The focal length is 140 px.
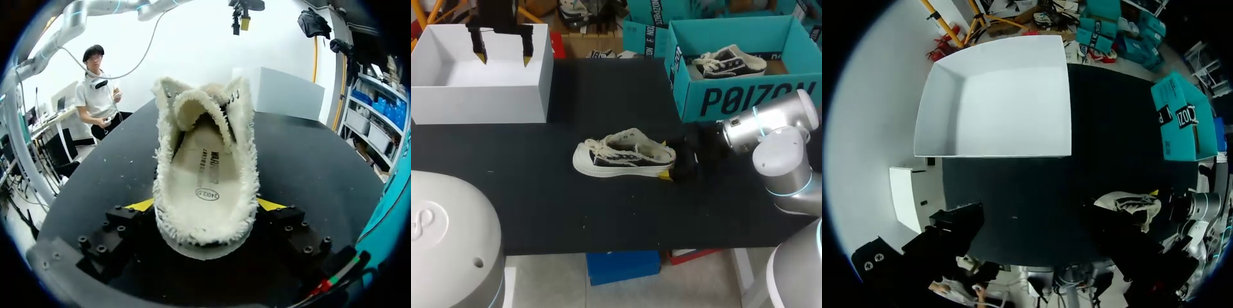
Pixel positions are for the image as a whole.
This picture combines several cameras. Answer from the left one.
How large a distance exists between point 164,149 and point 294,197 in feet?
0.45

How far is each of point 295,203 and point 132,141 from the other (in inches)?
10.20

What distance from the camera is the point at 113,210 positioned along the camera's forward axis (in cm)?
6.3

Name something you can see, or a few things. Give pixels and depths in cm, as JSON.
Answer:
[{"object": "cream frayed shoe", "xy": [205, 174], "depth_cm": 11.5}]

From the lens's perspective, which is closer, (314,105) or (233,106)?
(233,106)

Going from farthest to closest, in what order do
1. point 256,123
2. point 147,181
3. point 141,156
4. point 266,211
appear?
point 256,123 → point 141,156 → point 147,181 → point 266,211

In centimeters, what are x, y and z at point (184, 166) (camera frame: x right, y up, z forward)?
(-2.0, -1.1, 11.9)

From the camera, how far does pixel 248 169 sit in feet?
0.28

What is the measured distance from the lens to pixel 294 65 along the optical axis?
1.12m

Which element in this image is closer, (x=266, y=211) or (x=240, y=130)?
(x=266, y=211)

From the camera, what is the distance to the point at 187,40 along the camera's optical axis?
0.98 metres

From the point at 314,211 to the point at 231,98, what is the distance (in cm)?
15.9

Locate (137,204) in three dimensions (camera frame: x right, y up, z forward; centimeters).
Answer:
(-5.0, -3.7, 8.4)

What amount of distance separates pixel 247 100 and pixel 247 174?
0.216ft

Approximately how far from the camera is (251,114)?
10.5cm

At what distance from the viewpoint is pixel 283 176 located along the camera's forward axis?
14.8 cm

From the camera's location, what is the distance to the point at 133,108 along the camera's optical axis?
128.1cm

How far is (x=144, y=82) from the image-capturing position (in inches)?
45.65
